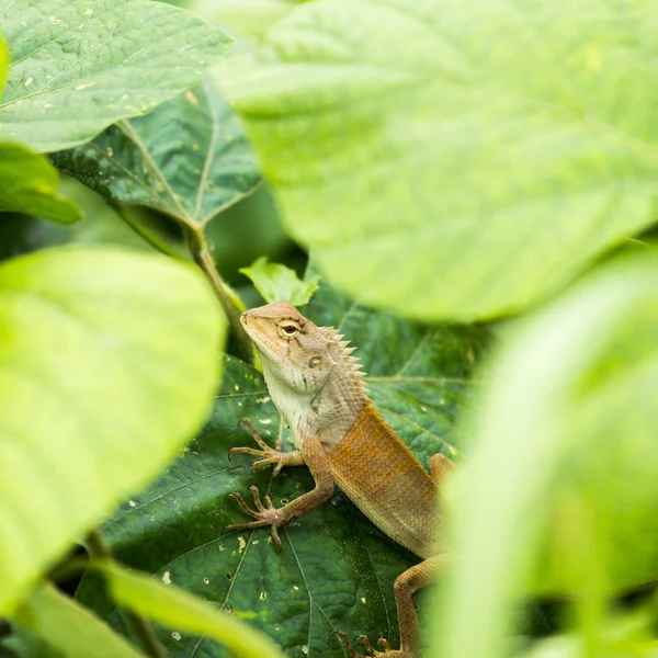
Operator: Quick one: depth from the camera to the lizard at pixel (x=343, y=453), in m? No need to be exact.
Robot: 0.30 m
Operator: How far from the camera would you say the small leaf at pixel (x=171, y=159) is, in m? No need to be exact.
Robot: 0.29 m
